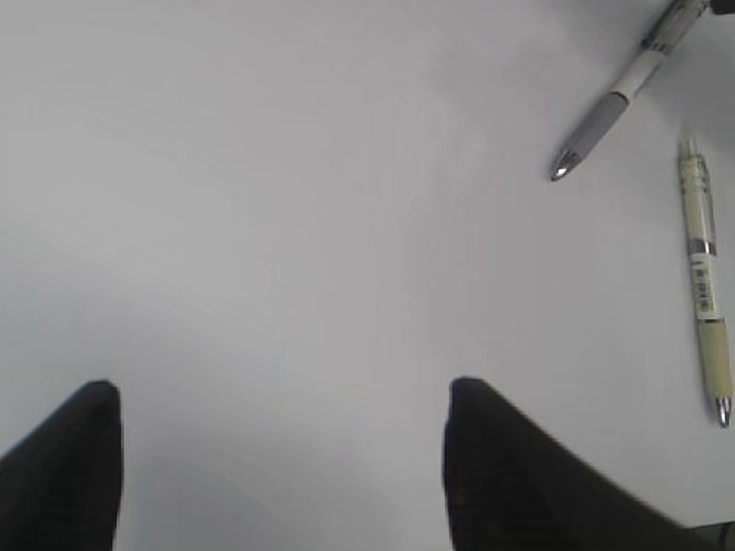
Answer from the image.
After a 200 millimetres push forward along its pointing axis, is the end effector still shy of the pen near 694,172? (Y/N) Y.
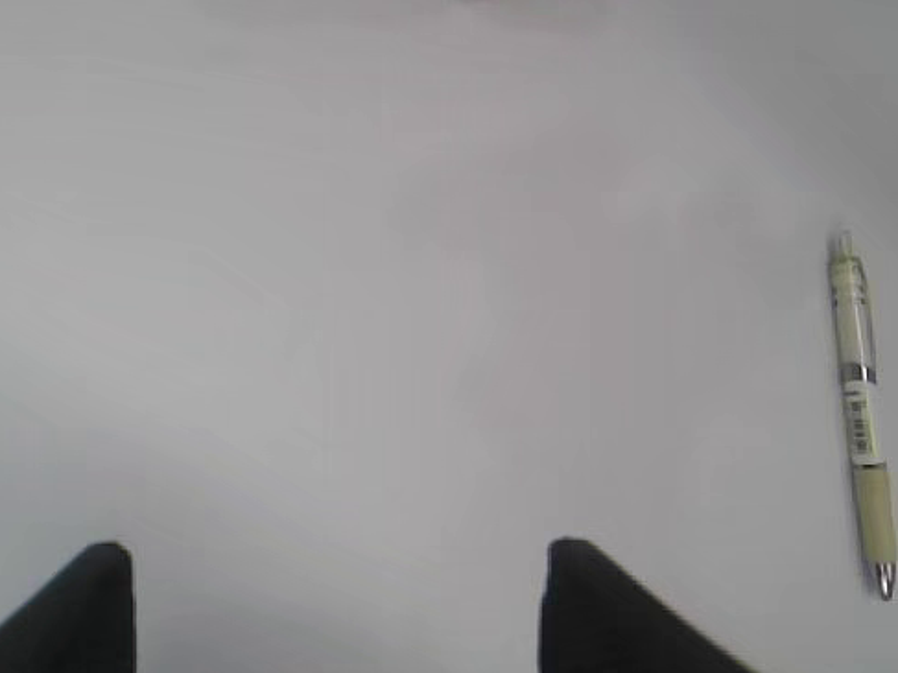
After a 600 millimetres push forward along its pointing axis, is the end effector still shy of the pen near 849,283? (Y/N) N.
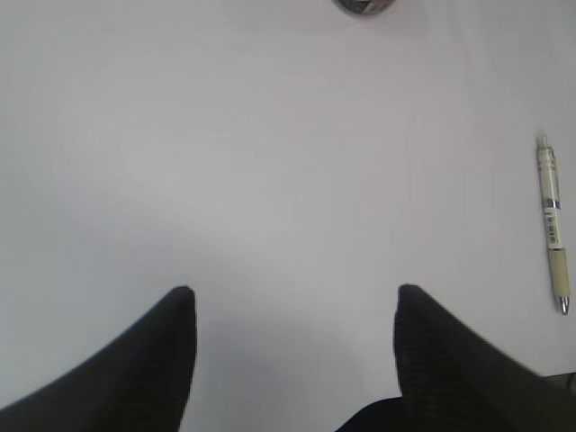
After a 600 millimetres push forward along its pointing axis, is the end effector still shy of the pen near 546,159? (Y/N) N.
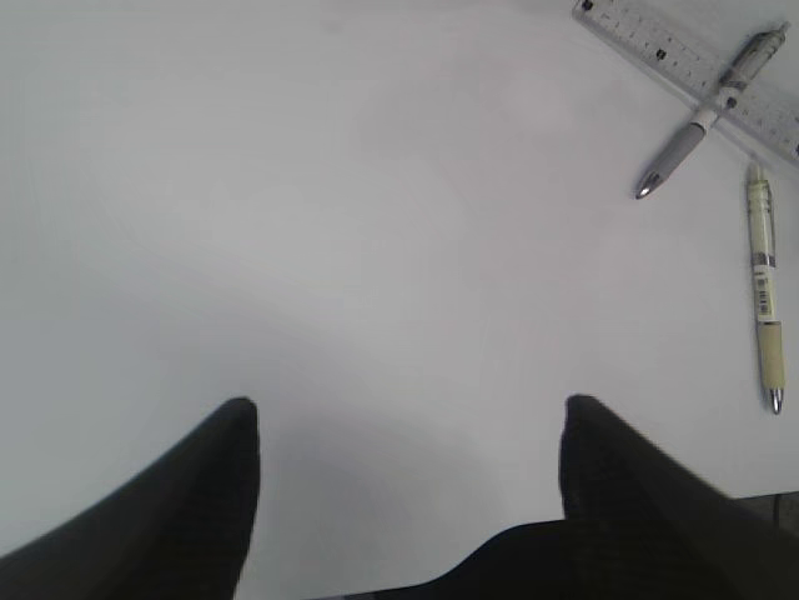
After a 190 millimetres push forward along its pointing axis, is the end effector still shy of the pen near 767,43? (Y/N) Y.
